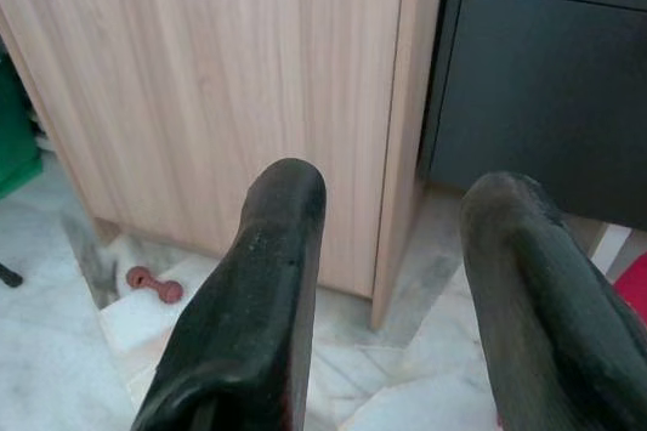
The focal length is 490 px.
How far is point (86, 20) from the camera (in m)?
0.600
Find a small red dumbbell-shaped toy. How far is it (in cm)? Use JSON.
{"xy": [155, 281], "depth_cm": 84.6}
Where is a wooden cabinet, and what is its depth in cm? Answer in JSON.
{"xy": [210, 45], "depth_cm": 56.7}
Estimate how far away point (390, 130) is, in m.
0.561
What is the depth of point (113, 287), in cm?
85.6
